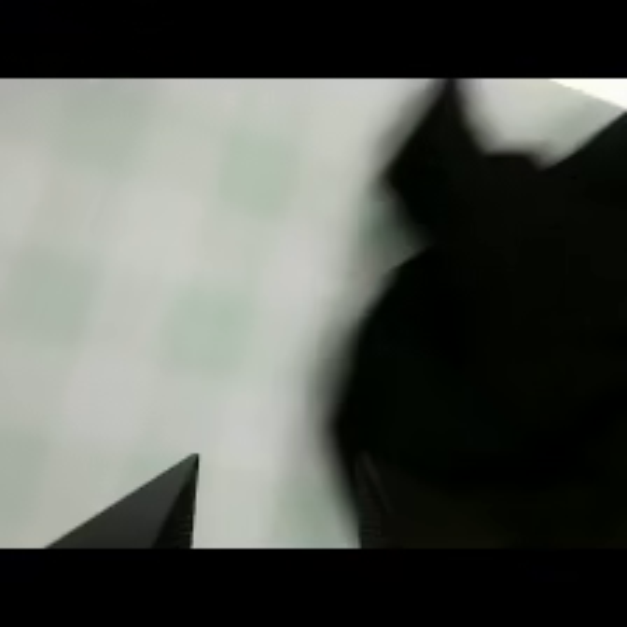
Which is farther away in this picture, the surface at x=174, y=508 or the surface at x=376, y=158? Farther: the surface at x=376, y=158
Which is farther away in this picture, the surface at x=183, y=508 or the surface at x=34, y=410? Farther: the surface at x=34, y=410
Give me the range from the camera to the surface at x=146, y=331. That's 334 millimeters.
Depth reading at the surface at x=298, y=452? About 348 millimeters from the camera.
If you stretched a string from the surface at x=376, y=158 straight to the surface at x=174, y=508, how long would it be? Roughly 268 millimeters in a straight line.
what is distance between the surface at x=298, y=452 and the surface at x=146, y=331 Estimated: 103 millimeters.
